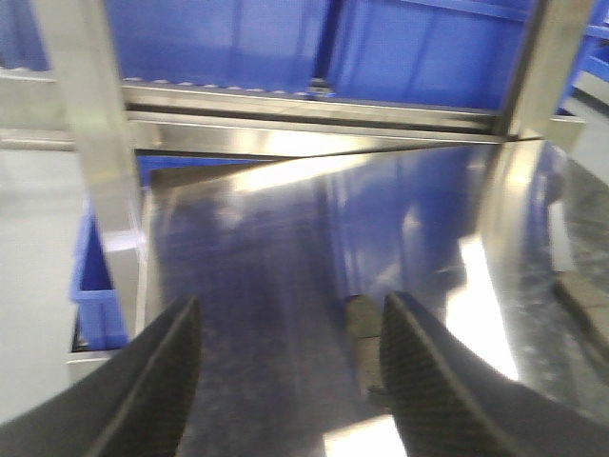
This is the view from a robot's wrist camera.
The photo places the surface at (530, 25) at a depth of 26.3 inches.
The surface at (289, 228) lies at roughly 21.2 inches from the camera.
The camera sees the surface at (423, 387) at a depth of 3.6 inches.
